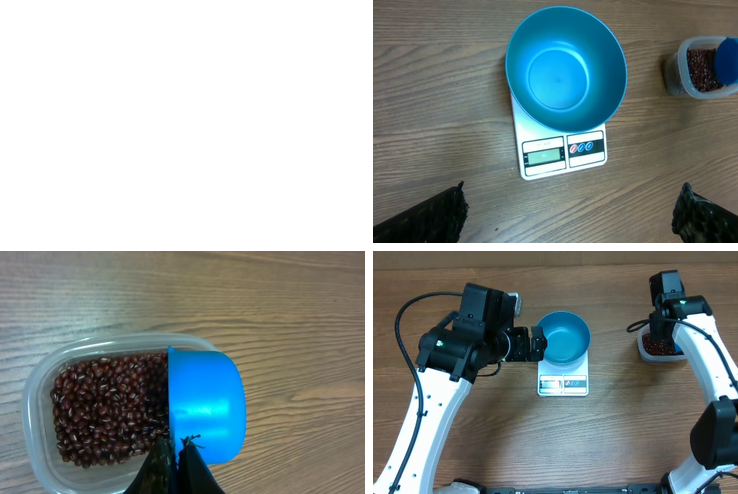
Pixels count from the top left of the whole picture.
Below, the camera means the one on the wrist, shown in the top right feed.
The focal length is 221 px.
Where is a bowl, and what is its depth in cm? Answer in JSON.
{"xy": [559, 74], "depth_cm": 34.5}
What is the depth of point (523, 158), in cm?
33.9
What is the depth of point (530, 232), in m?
0.352
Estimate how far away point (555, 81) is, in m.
0.343
